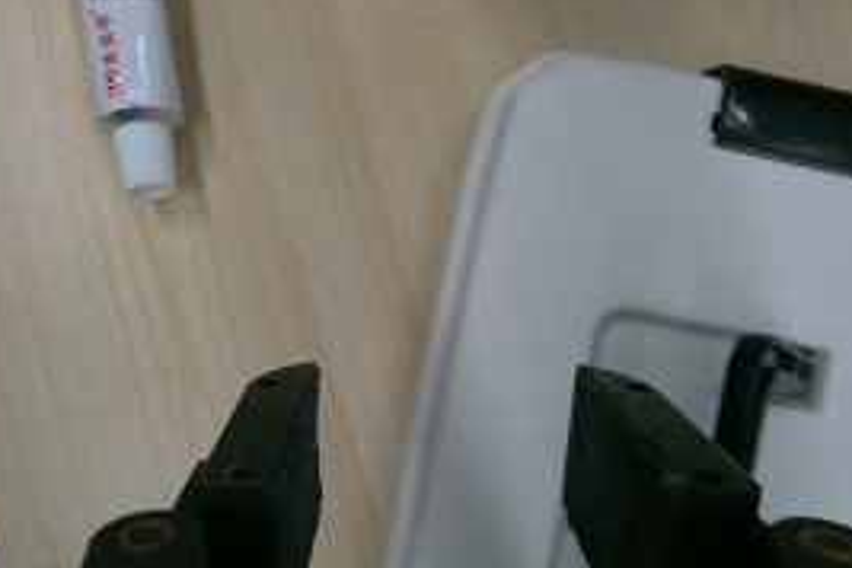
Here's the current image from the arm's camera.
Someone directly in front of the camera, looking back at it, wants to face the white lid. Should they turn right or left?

Right.

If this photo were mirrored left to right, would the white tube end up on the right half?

Yes.

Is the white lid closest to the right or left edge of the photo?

Left.

